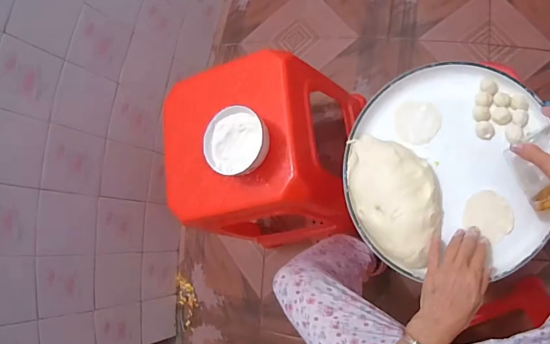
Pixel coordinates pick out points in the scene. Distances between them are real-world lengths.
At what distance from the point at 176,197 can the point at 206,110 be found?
0.173 meters

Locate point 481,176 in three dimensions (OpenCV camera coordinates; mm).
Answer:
(297, 3, 523)

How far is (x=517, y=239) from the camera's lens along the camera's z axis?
484mm

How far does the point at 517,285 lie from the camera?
33.23 inches

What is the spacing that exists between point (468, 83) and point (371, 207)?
0.793ft

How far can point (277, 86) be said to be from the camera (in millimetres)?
701

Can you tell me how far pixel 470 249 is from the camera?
467mm

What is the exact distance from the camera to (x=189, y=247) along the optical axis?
1287mm

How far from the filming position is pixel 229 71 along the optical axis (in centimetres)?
74.3

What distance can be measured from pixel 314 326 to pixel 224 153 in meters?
0.308

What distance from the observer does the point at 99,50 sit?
925 millimetres

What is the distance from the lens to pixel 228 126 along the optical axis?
0.669m

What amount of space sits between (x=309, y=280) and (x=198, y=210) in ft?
0.824

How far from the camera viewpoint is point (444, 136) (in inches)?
21.76

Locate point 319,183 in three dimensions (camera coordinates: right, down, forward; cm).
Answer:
(8.2, 2.1, 73.3)

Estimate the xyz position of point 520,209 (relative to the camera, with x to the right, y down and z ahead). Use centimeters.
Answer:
(34.5, 5.1, 48.8)
